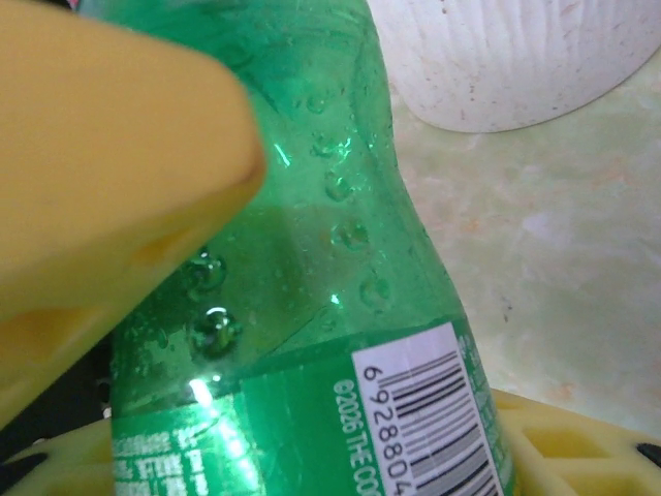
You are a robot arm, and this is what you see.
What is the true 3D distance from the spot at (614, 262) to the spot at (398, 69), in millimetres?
Roughly 203 millimetres.
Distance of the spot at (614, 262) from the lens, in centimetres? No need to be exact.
23 centimetres, roughly.
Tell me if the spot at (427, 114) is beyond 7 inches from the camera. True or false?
true
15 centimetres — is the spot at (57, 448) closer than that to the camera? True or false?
true
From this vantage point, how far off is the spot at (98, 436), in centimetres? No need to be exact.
7 centimetres or so.
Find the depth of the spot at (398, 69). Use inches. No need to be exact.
12 inches, roughly.
